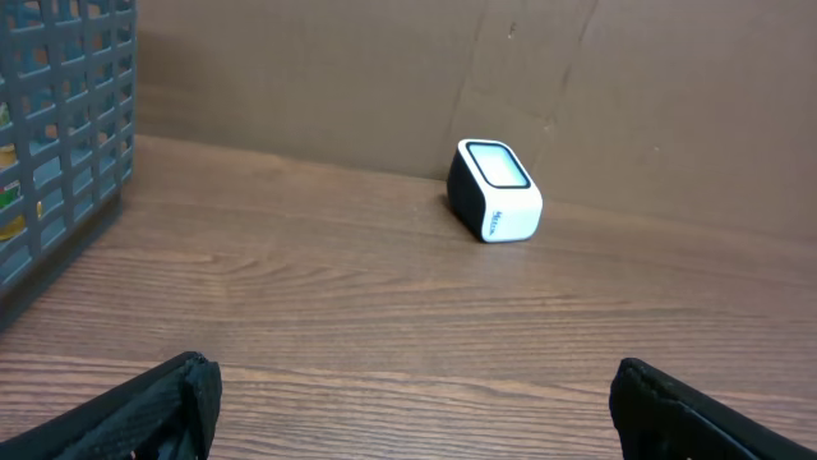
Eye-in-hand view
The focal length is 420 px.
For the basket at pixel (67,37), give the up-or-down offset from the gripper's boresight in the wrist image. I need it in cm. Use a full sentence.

In the wrist view, the vertical jog that puts the tool tip in line with the basket is 6.8 centimetres up.

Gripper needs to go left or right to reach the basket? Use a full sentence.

The basket is positioned to the gripper's left.

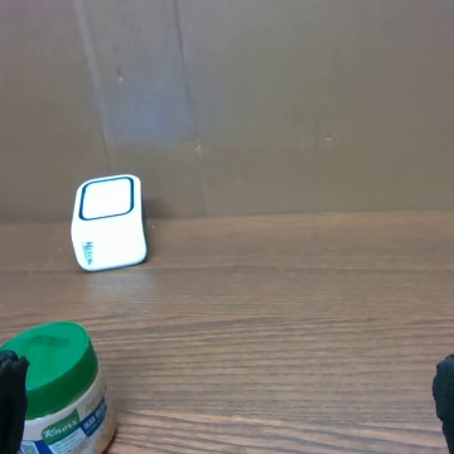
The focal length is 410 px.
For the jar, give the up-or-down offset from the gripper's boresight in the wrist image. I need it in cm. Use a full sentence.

In the wrist view, the vertical jog that puts the tool tip in line with the jar is 15.2 centimetres down.

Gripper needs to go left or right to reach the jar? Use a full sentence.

The jar is positioned to the gripper's left.

